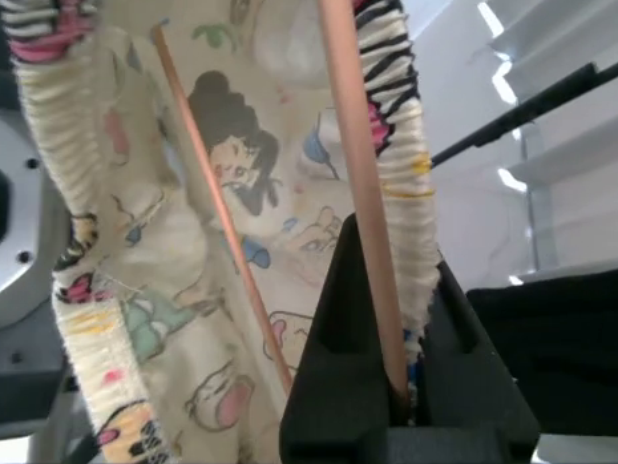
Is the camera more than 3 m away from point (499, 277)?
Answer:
no
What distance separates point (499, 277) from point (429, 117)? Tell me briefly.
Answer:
Straight line: 0.61 m.
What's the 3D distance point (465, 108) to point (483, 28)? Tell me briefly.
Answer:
approx 0.39 m
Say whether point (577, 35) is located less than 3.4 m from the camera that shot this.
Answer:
yes
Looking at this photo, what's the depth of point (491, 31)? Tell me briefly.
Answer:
It's about 1.66 m away.
